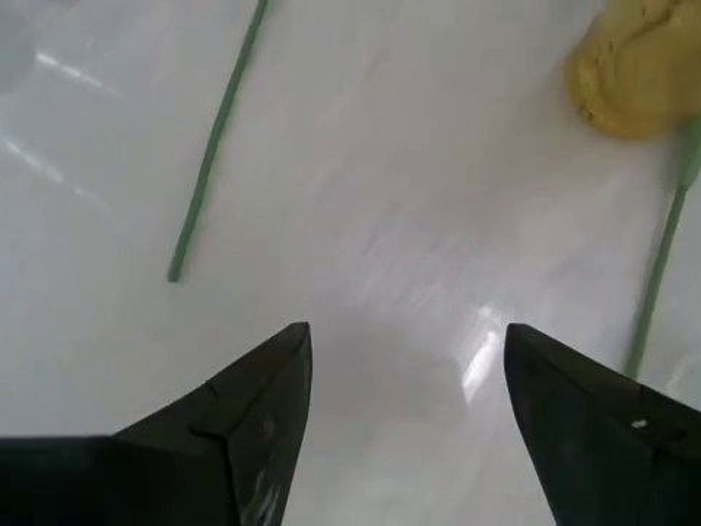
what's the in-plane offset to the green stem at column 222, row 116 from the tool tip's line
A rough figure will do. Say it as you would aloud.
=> seventy-nine millimetres to the left / forty-three millimetres up
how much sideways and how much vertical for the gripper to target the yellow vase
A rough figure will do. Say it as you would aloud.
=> one hundred seven millimetres to the right / sixty-nine millimetres up
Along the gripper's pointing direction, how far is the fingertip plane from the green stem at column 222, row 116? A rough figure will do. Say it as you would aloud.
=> one hundred forty-one millimetres
